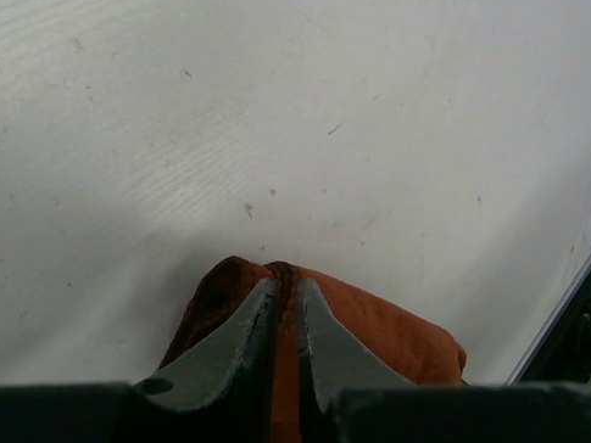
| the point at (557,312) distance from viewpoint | 424 mm |
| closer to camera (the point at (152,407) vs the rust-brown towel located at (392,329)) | The point at (152,407) |
